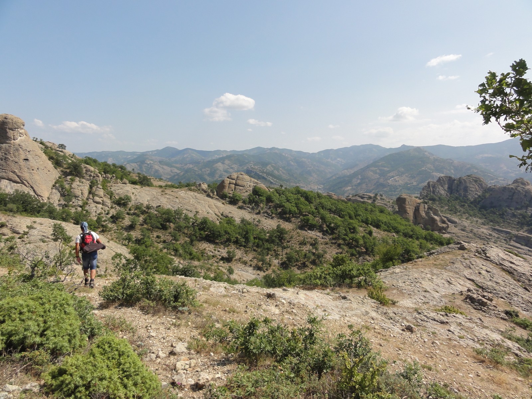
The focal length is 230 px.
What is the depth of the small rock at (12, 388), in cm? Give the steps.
Opposite edges: (2, 387), (21, 390)
Real size ≈ 26.4 cm
Size in pixels = √((21 - 2)² + (390 - 387)²) = 19 px
Distance = focal length · real size / size in pixels = 230 · 26.4 / 19 = 319.6 cm
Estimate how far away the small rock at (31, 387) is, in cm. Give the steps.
Opposite edges: (22, 387), (40, 387)
Real size ≈ 25.8 cm
Size in pixels = 40 - 22 = 18 px
Distance = focal length · real size / size in pixels = 230 · 25.8 / 18 = 329.7 cm
